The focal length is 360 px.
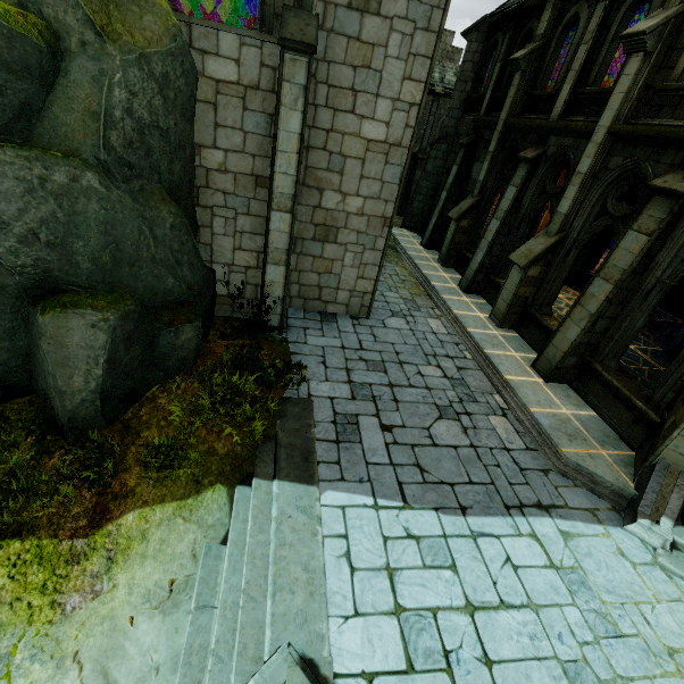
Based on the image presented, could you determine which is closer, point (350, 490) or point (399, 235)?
point (350, 490)

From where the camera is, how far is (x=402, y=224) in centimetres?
1994

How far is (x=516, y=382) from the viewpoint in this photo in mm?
8784

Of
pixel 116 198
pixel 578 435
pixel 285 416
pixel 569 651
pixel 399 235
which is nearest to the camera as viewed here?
pixel 569 651

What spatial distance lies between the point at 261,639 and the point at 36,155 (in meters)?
6.40

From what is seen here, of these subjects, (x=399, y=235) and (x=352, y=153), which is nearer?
(x=352, y=153)

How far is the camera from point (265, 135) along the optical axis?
7.57 meters

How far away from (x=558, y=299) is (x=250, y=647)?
1327 centimetres

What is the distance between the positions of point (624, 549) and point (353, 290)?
25.5ft

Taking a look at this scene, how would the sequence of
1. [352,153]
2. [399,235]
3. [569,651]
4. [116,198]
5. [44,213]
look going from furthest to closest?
[399,235], [352,153], [116,198], [44,213], [569,651]

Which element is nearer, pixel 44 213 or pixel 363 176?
pixel 44 213

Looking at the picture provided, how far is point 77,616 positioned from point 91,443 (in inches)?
90.6

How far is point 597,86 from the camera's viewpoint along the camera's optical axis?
9665 millimetres

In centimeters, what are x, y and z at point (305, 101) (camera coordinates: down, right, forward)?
(-472, -73, 710)

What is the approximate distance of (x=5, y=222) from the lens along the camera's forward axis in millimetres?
4521

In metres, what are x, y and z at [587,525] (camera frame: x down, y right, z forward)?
(3.00, 4.02, 6.03)

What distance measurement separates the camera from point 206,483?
5.61 m

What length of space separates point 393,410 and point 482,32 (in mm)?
16896

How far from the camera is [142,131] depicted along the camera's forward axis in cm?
540

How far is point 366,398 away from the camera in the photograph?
7692 millimetres

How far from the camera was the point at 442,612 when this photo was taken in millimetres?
4513

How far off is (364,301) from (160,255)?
5.84m

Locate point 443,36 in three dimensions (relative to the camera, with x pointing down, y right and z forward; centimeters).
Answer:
(-2209, 733, 2627)
